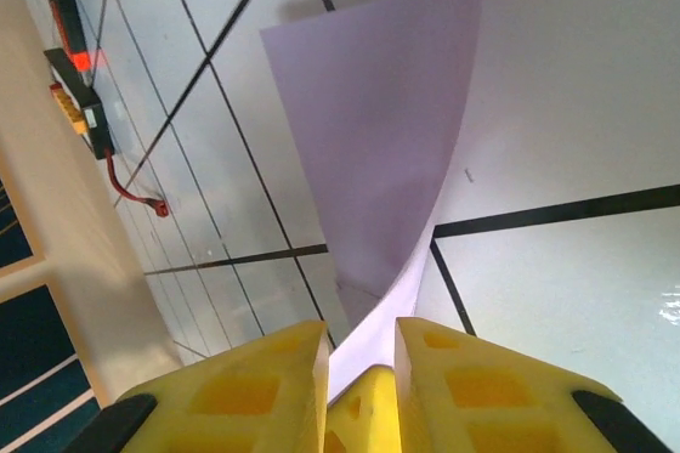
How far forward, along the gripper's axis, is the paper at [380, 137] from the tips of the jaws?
About 6.6 cm
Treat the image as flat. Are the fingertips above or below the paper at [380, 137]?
Below
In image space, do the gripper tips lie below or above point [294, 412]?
Above
